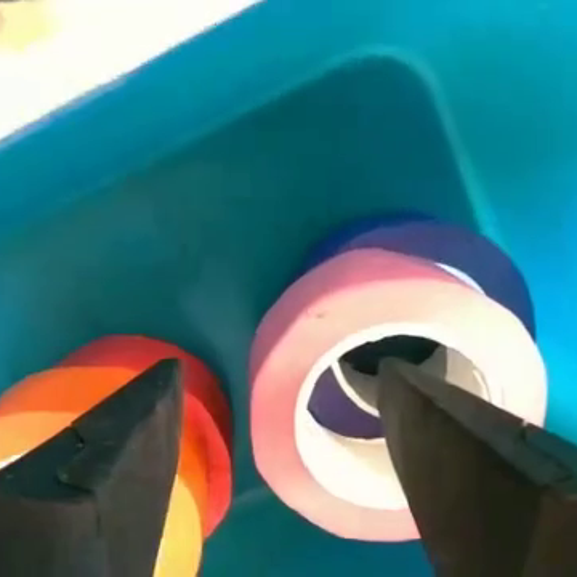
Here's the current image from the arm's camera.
To line the gripper up with the blue bin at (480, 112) in its own frame, it must move 2.0 inches up.
In this image, the blue bin sits on the gripper's right.
Moving straight along its axis, the tool tip reaches the level of the blue bin after 1.3 inches.
